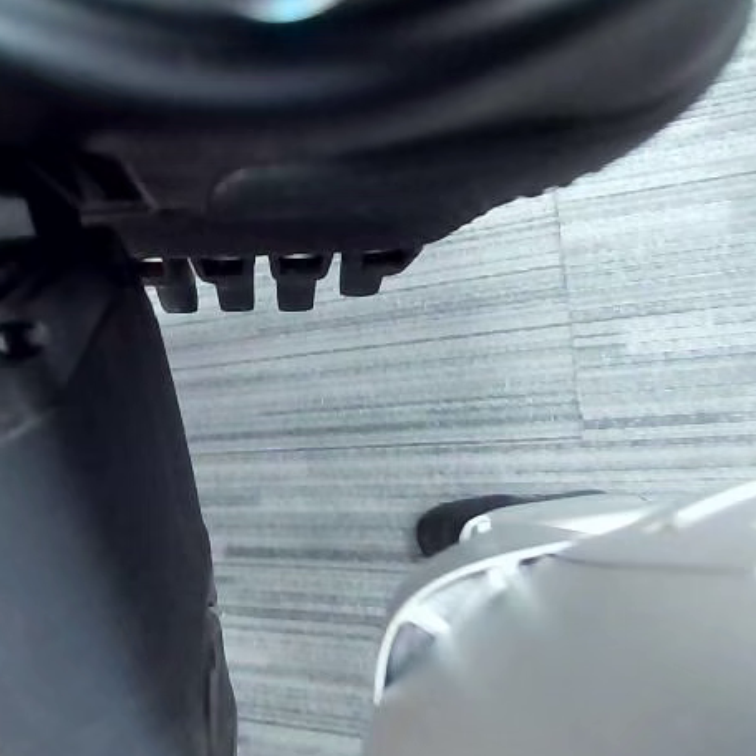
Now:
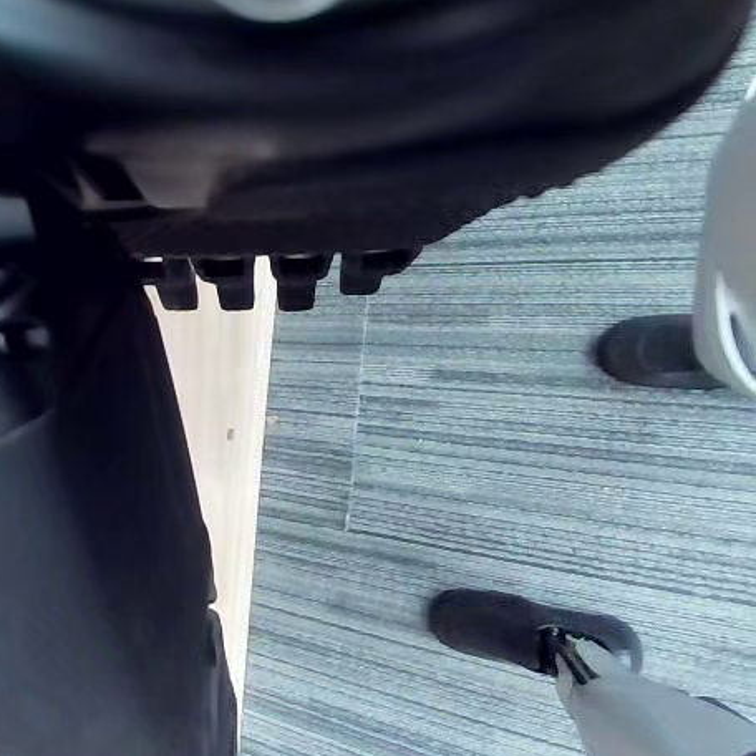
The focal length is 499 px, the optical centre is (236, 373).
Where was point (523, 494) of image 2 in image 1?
[305, 663]
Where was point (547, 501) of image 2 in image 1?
[324, 668]
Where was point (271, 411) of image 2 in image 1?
hidden
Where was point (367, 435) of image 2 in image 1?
hidden
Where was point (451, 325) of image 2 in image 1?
[233, 508]
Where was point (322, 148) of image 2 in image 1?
on the gripper
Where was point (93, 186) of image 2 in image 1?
on the gripper
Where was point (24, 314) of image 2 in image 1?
on the gripper
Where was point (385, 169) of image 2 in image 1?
on the gripper
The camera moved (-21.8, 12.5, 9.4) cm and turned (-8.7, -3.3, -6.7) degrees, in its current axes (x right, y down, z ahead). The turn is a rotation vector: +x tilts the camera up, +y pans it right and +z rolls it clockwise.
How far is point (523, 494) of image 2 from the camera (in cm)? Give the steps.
In image 1: (305, 663)
Lens distortion: small
Corrected for the turn = (305, 663) rotated by (8.7, 3.3, 6.7) degrees = (300, 578)
Disparity in x = 300 - 523 = -223 px
Pixels from centre = 300 - 236 = 64 px
Depth = (focal length * move right - pixels from centre * move ahead) / disparity = (499 * (-21.8) - 64 * 9.4) / (-223) = (-10878.2 - 601.6) / (-223) = -11479.8 / (-223) = 51.5 cm
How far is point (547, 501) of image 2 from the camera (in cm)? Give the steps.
In image 1: (324, 668)
Lens distortion: small
Corrected for the turn = (324, 668) rotated by (8.7, 3.3, 6.7) degrees = (318, 585)
Disparity in x = 318 - 547 = -229 px
Pixels from centre = 318 - 236 = 82 px
Depth = (focal length * move right - pixels from centre * move ahead) / disparity = (499 * (-21.8) - 82 * 9.4) / (-229) = (-10878.2 - 770.8) / (-229) = -11649 / (-229) = 50.9 cm
